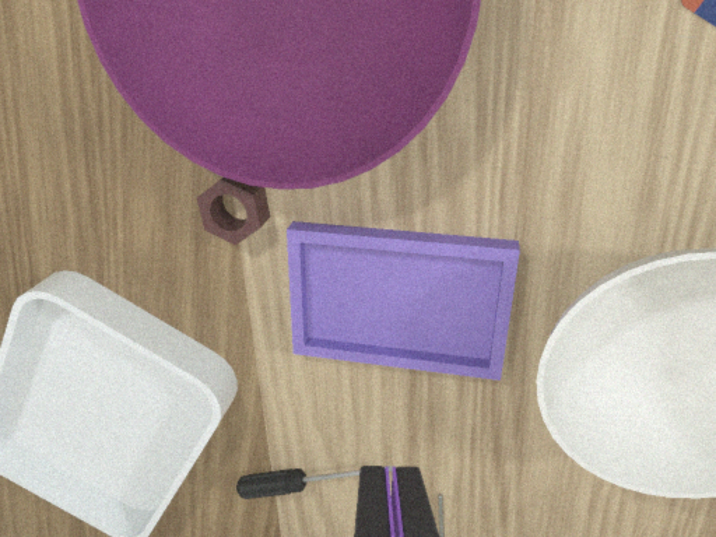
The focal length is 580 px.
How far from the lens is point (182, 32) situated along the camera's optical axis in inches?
10.81

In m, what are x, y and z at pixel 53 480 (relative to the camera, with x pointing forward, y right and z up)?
(0.444, -0.232, -0.161)

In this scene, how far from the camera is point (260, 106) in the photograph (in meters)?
0.283

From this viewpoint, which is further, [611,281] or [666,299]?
[666,299]

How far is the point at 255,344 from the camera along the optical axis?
36.4 cm

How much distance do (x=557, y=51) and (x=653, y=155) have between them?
2.61 inches

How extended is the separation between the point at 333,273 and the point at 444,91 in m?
0.128

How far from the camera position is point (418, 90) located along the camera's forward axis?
0.249 m

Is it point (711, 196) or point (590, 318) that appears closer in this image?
point (711, 196)

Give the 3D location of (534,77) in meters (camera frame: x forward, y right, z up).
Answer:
(0.263, 0.080, 0.086)

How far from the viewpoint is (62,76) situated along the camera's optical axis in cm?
30.9

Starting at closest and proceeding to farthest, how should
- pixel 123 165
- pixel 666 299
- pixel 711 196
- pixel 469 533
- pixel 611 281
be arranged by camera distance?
pixel 611 281
pixel 711 196
pixel 666 299
pixel 123 165
pixel 469 533

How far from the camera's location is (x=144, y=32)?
0.267 m

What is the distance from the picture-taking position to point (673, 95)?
255 millimetres

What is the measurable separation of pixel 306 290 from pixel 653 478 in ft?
0.683

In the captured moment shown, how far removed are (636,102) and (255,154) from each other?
0.573ft

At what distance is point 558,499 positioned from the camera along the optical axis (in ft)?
1.218

